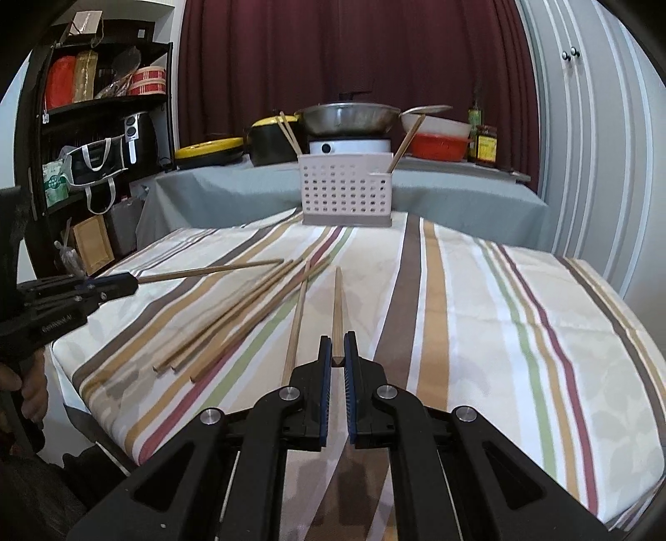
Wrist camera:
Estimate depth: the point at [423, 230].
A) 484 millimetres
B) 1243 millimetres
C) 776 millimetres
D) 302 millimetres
A)
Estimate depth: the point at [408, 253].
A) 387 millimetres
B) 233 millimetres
A)
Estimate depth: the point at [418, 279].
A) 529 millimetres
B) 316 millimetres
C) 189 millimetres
B)
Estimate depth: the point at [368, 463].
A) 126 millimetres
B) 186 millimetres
A)
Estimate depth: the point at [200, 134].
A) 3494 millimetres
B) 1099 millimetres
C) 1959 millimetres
B)
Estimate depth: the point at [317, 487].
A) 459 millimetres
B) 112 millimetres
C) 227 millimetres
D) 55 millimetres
B)
